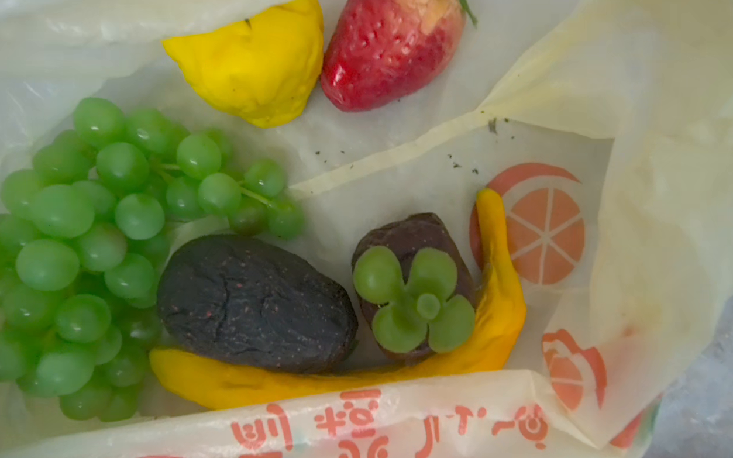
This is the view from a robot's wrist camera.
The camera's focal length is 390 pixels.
**Question:** dist the spot at (x=334, y=97) to the banana near (x=498, y=300)? Give it in meters.
**Answer:** 0.119 meters

**Question:** Can you estimate how far the dark avocado near (x=258, y=306) is from the green cap near (x=410, y=285)? Give it in meters.
**Answer:** 0.063 meters

**Question:** Checking: how far is the spot at (x=729, y=276) from the strawberry near (x=392, y=37)? Give it in meters.
**Answer:** 0.144 meters

**Question:** How far away from the viewer does the banana near (x=498, y=300) sit? Give it in meters.
**Answer:** 0.179 meters

